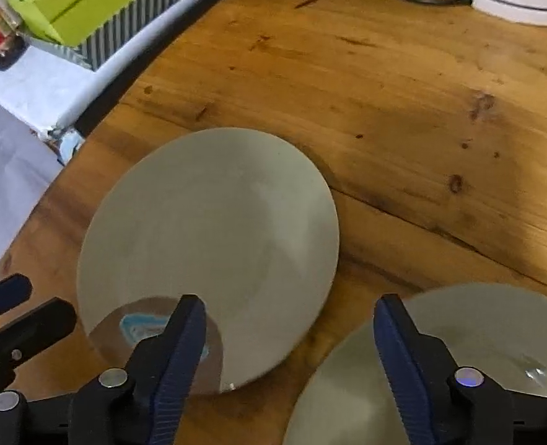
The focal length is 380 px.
the surface at (x=129, y=78) behind the surface at (x=181, y=107) (depth): 11.1 cm
proximity winner the surface at (x=323, y=293) vs the surface at (x=265, y=129): the surface at (x=323, y=293)
the surface at (x=129, y=78) to the surface at (x=323, y=293) dist: 34.6 cm
camera-nearest of the surface at (x=42, y=106) and the surface at (x=155, y=174): the surface at (x=155, y=174)
depth of the surface at (x=498, y=162): 18.2 cm
real distance the surface at (x=42, y=106) to the surface at (x=181, y=107): 21.0 cm
